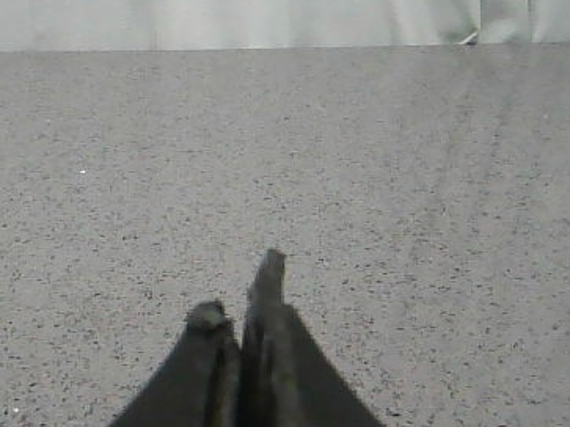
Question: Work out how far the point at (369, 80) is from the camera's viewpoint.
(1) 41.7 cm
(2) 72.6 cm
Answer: 2

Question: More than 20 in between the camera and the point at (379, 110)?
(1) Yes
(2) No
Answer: 1

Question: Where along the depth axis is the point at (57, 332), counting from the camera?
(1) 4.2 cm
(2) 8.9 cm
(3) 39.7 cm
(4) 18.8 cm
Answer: 3

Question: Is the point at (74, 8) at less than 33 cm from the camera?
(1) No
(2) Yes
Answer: 1

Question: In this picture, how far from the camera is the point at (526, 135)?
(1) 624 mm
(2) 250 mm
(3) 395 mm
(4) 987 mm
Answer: 1

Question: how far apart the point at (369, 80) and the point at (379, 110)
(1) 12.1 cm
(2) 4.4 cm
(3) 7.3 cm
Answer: 3

